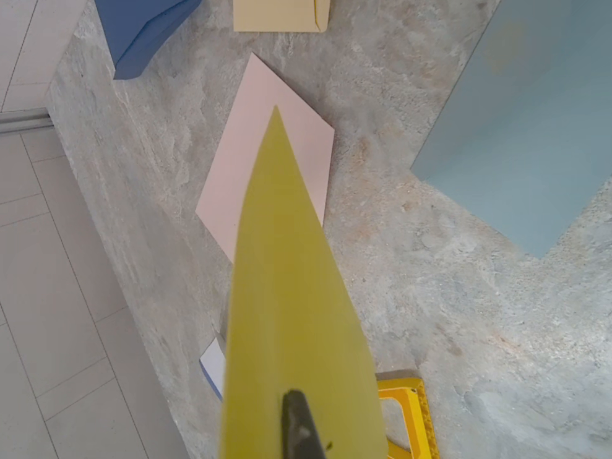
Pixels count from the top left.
gripper to the pink envelope: go left or go right? Tell me briefly. -> The side of the gripper that the pink envelope is on is the left.
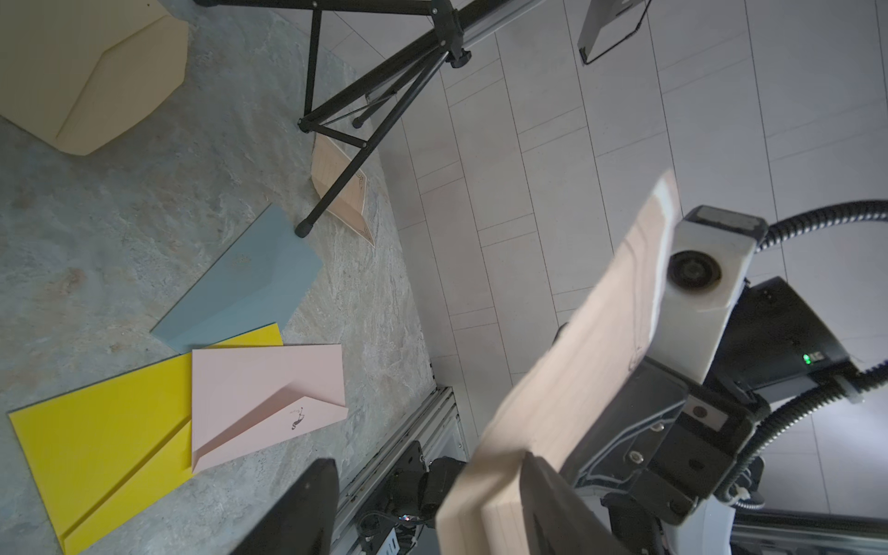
gripper to the yellow envelope @ [106, 438]: go left or go right? Tell me briefly. -> The side of the gripper that the yellow envelope @ [106, 438] is on is the left.
